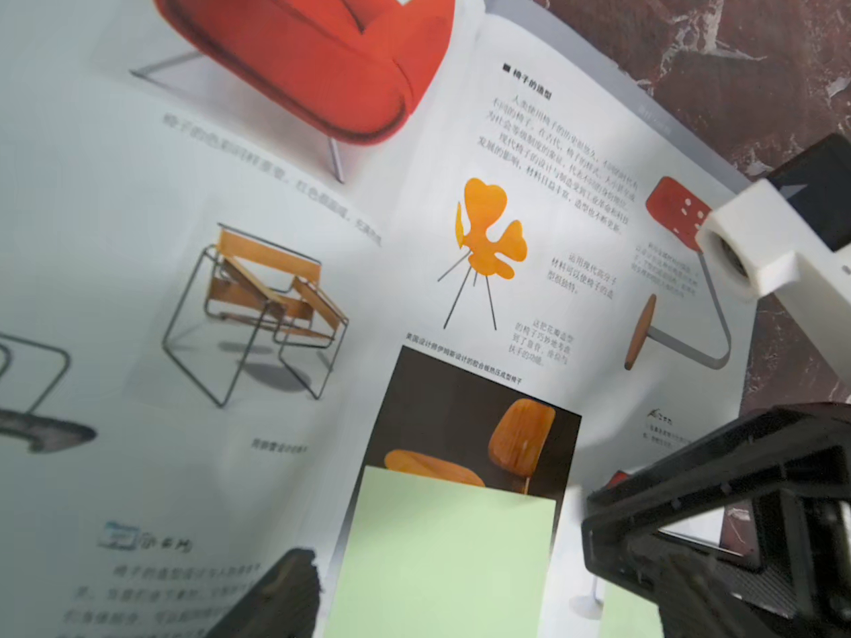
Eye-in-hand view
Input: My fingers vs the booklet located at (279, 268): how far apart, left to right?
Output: That's 57 mm to the left.
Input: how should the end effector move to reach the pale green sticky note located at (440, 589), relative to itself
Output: Head 15 mm to the left, 60 mm down and 34 mm forward.
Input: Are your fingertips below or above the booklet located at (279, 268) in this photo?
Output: In the photo, the fingertips are below the booklet located at (279, 268).
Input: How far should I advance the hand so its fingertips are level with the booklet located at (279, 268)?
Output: 53 mm from the fingertips.
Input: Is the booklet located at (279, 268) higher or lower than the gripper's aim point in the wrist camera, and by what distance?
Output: It's 41 mm up.
